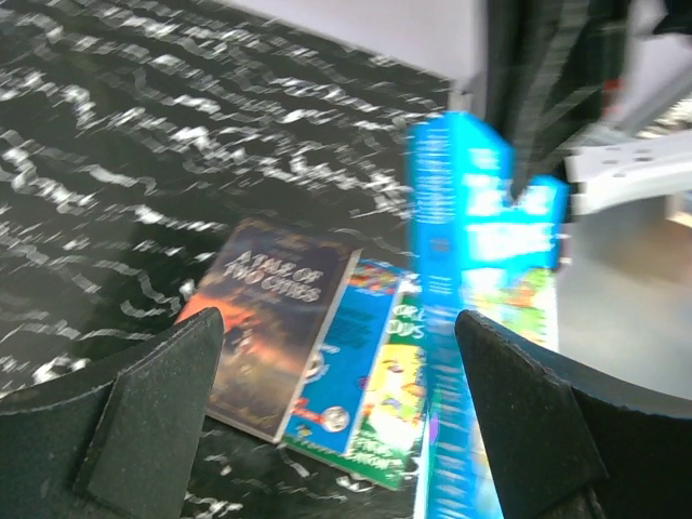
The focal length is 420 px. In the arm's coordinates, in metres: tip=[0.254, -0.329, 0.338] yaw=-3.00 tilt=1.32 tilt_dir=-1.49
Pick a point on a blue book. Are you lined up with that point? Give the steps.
Blue book: pixel (325, 418)
Where the gripper would land if it went straight down: (276, 405)
Offset right in the picture ≈ 0.047 m
Offset up in the picture ≈ -0.009 m
Picture right, in the arm's axes = (cos(yaw), sin(yaw)) = (cos(-3.00), sin(-3.00)) = (-0.990, -0.141)
Picture up, in the arm's axes = (-sin(yaw), cos(yaw)) = (0.141, -0.990)
Move = offset right × picture right + offset up × picture up = 0.047 × (-0.990, -0.141) + (-0.009) × (0.141, -0.990) = (-0.048, 0.002) m
Target = tip + move = (0.254, -0.329) + (-0.048, 0.002) = (0.206, -0.327) m
Distance to move = √((-0.048)² + 0.002²) = 0.048 m
Lined up (within 0.02 m)? 0.048 ≥ 0.02, so no
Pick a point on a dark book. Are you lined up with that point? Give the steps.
Dark book: pixel (277, 278)
Where the gripper would land if it went straight down: (276, 405)
Offset right in the picture ≈ -0.009 m
Offset up in the picture ≈ 0.131 m
Picture right, in the arm's axes = (cos(yaw), sin(yaw)) = (cos(-3.00), sin(-3.00)) = (-0.990, -0.141)
Picture up, in the arm's axes = (-sin(yaw), cos(yaw)) = (0.141, -0.990)
Move = offset right × picture right + offset up × picture up = -0.009 × (-0.990, -0.141) + 0.131 × (0.141, -0.990) = (0.027, -0.128) m
Target = tip + move = (0.254, -0.329) + (0.027, -0.128) = (0.281, -0.457) m
Distance to move = √(0.027² + (-0.128)²) = 0.131 m
Lined up (within 0.02 m)? 0.131 ≥ 0.02, so no
